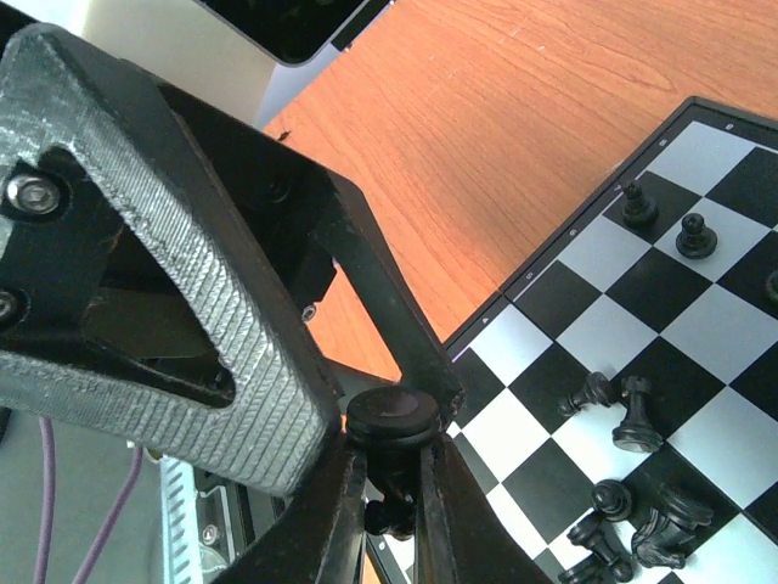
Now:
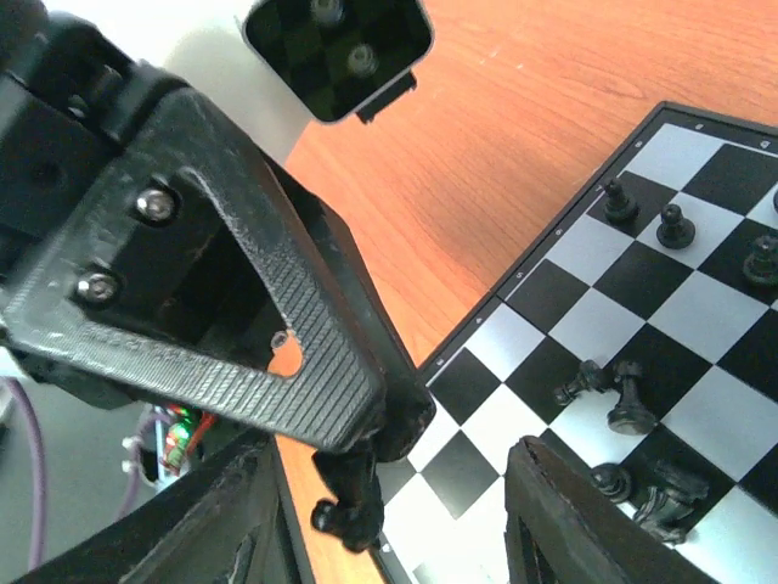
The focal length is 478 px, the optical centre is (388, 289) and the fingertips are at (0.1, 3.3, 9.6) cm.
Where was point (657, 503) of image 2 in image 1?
[657, 525]
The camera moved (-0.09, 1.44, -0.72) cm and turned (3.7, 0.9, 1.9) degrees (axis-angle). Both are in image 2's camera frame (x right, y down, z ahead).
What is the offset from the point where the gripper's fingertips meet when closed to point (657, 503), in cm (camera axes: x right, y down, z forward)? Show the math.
Same point in image 1: (657, 525)
Lens distortion: small
Without the rotation = (657, 525) rotated by (-3.7, -0.9, -1.9) degrees = (665, 553)
Disparity in y = 553 − 503 = 50 px
Pixels from centre = 553 − 289 = 264 px
Depth = (focal length × move down − pixels from centre × move ahead) / disparity = (478 × 1.44 − 264 × (-0.72)) / 50 = (688.32 − (-190.08)) / 50 = 878.4 / 50 = 17.6 cm
Right of the camera ≈ 10.0 cm
Down from the camera ≈ 8.0 cm
Offset = (right, down, depth) − fingertips = (10.0, 8.0, 17.6) − (0.1, 3.3, 9.6) = (9.9, 4.7, 8.0) cm
Between the fingers? no
